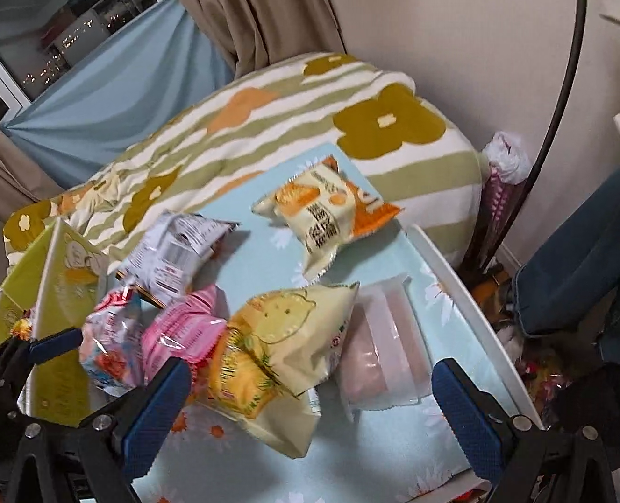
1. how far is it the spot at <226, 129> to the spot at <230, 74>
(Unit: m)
0.757 metres
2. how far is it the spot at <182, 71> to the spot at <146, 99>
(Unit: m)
0.241 metres
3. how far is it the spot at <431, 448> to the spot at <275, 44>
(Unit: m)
1.483 metres
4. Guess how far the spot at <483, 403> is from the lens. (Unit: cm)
7.0 centimetres
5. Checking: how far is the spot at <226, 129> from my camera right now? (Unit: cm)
83.4 centimetres
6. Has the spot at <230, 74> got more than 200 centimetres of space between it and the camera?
no
